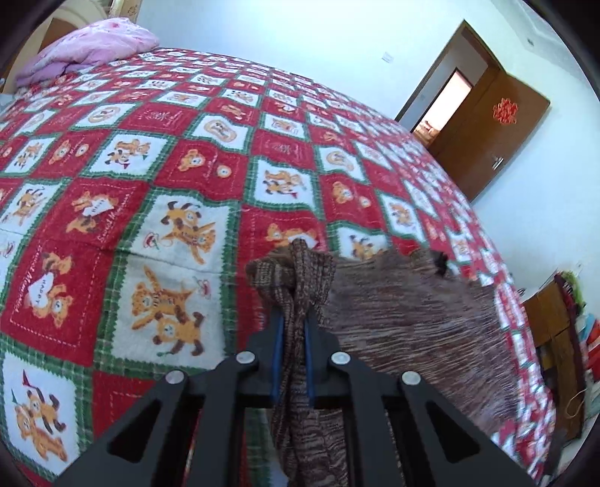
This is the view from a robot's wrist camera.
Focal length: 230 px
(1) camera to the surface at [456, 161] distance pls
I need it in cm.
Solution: about 195.8 centimetres
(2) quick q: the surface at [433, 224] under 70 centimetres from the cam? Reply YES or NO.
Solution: YES
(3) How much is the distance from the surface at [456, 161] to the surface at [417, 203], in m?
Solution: about 2.463 metres
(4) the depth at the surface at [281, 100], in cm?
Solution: about 45.8 centimetres
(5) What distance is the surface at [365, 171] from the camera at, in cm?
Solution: about 36.1 centimetres
